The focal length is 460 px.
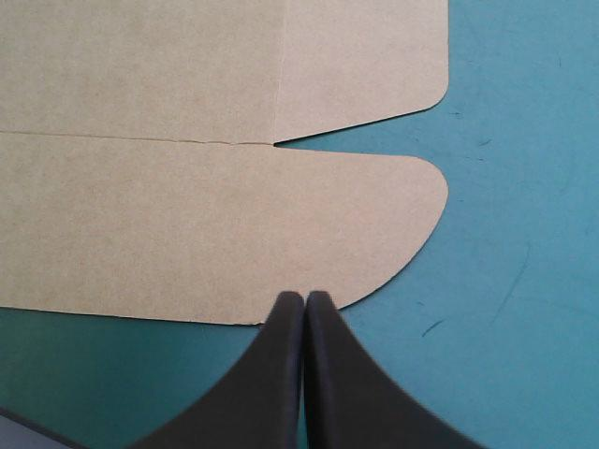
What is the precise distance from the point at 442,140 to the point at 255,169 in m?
0.10

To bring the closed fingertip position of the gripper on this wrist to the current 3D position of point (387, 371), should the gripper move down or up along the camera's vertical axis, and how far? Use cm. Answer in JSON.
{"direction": "down", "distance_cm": 4.5}

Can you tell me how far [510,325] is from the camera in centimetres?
21.7

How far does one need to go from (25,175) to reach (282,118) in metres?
0.14

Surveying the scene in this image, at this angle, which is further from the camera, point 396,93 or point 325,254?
point 396,93

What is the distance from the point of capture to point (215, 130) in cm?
26.3

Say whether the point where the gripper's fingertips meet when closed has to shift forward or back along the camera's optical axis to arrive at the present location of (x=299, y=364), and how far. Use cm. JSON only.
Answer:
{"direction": "back", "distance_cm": 3.3}

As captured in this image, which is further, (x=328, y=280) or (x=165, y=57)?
(x=165, y=57)

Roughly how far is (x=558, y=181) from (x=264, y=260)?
15.8 centimetres

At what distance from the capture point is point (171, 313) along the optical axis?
225 mm

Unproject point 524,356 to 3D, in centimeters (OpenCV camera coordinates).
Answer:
(10.3, 7.0, 21.1)

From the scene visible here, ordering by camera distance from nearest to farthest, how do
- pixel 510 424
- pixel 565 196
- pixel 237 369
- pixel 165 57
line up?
1. pixel 237 369
2. pixel 510 424
3. pixel 565 196
4. pixel 165 57

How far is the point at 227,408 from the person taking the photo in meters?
0.07

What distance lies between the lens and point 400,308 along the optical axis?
0.22 m

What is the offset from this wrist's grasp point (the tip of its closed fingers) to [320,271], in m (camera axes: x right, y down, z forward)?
(0.010, 0.002, 0.107)

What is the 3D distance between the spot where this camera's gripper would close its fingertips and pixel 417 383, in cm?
11.3

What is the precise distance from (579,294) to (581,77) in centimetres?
12.7

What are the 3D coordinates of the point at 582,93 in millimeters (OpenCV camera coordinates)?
(160, -62, 262)

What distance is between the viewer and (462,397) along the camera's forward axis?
0.21 metres

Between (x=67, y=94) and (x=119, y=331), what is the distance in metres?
0.14

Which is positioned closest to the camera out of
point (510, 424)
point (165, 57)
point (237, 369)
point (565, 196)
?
point (237, 369)

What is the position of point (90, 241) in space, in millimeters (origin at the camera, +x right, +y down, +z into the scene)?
(-107, 20, 241)

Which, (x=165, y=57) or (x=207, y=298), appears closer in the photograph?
(x=207, y=298)

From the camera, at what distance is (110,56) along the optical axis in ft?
0.94

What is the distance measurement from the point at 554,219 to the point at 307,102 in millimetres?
144

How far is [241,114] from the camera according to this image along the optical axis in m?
0.27

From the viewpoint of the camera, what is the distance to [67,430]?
0.681 ft
